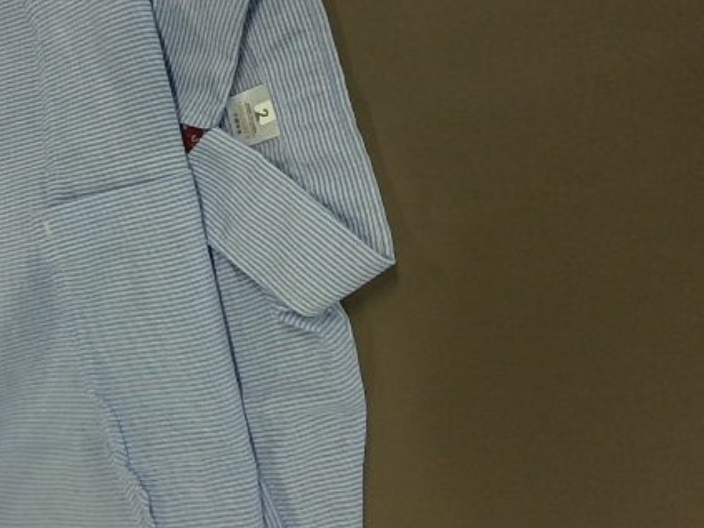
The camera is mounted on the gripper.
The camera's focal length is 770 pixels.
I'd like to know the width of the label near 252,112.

Just about 23 mm.

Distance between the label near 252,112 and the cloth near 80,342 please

It's about 141 mm.

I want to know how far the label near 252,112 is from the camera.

Maybe 346 mm.

